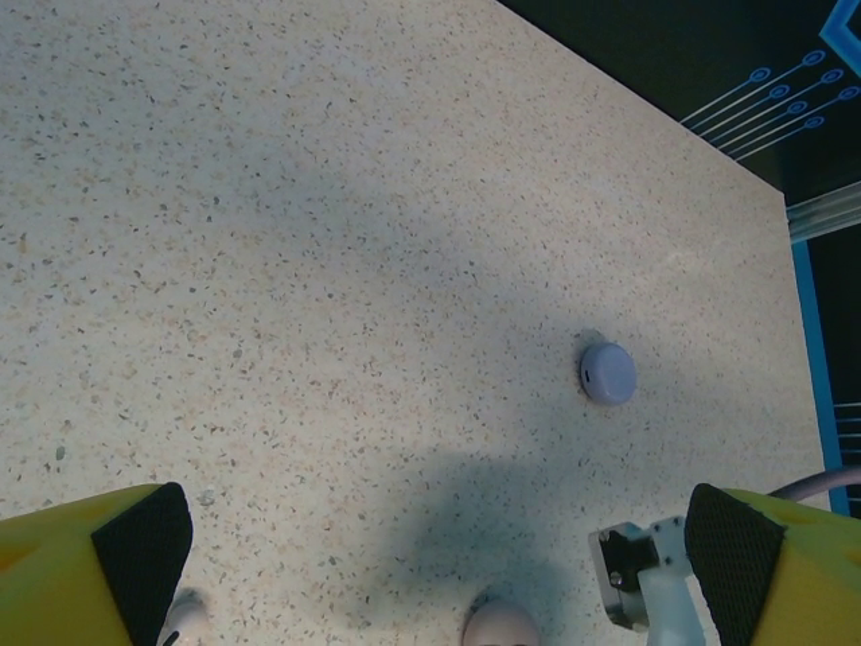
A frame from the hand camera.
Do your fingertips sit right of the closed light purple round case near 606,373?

No.

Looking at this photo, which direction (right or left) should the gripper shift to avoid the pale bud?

Right.

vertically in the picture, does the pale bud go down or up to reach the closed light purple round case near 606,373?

Up.

